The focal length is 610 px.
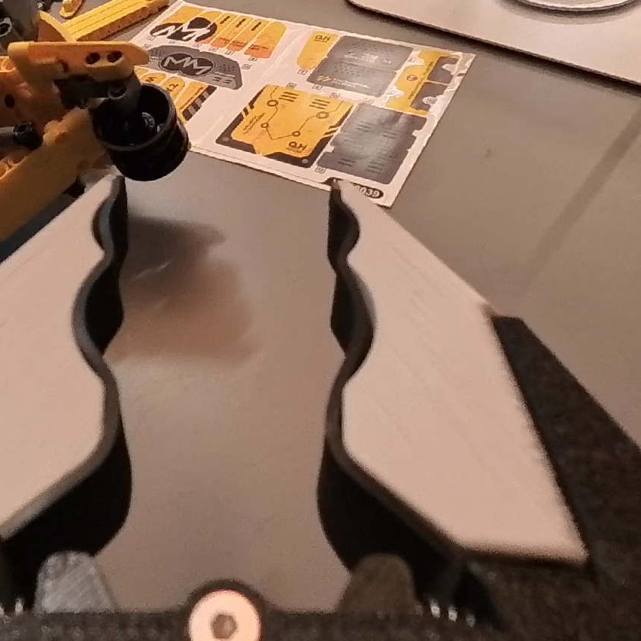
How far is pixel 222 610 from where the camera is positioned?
0.194ft

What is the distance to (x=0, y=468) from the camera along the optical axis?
68mm

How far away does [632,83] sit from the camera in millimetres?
305

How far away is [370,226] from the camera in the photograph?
0.381 ft

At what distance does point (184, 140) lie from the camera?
21.4 cm

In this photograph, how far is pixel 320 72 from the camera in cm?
31.7

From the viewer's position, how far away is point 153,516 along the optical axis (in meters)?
0.182

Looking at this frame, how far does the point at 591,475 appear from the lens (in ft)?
0.253
